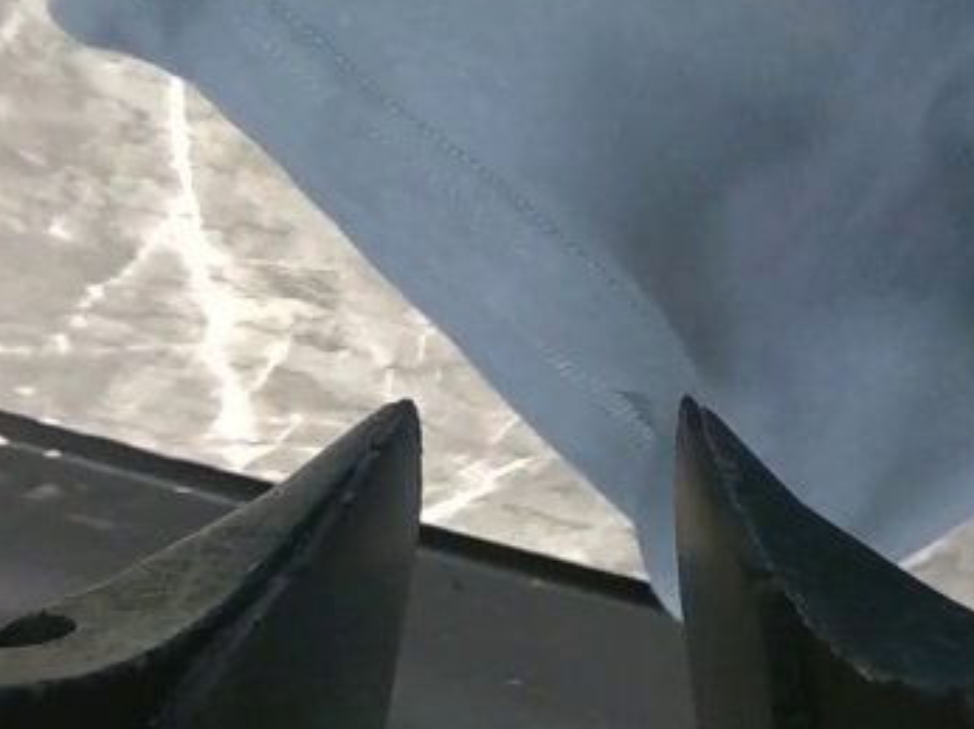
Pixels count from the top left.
Input: Fingertips to the blue cloth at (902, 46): how far? (Unit: cm) Format: JSON
Output: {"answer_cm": 8.1}
